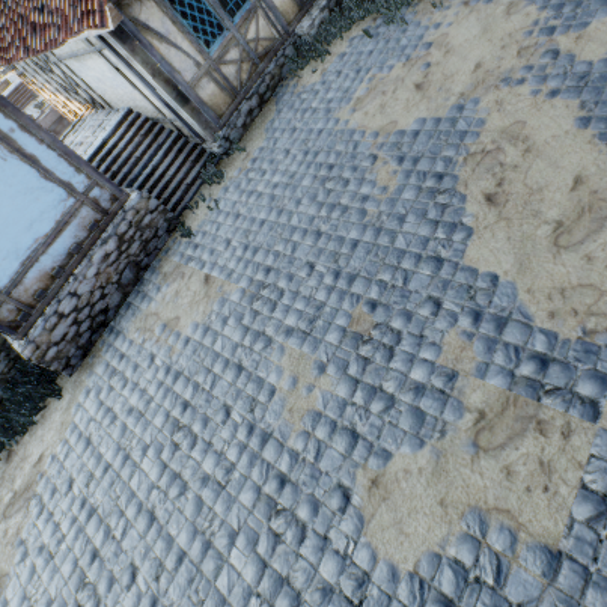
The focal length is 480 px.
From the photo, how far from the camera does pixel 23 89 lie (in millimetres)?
22022

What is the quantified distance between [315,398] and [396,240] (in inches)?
87.2

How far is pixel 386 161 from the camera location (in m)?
6.94

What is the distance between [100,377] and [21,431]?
66.3 inches

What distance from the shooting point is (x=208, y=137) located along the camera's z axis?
9324 mm

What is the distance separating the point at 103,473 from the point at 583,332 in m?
6.34

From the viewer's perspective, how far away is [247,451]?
5.97 meters

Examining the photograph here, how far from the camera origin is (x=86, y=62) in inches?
351

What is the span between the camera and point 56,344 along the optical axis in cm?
838

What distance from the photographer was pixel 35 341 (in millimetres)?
8160

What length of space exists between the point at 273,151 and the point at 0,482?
23.5 ft

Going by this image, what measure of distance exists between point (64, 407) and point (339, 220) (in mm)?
5566

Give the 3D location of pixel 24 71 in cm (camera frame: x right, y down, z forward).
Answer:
(-680, -569, 1126)

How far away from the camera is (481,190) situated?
5780mm

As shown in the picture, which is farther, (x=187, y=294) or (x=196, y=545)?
(x=187, y=294)

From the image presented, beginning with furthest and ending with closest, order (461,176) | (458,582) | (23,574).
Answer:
(23,574) > (461,176) > (458,582)

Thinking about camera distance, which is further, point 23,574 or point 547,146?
point 23,574

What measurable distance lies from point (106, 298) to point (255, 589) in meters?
5.51

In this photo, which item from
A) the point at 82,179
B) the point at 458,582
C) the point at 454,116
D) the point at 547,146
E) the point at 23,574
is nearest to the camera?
the point at 458,582

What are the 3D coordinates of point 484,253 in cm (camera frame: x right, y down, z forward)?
(205, -59, 538)

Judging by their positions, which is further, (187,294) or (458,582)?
(187,294)

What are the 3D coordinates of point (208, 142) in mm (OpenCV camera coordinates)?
(-1920, -3299, 9450)

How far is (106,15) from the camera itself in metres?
6.31
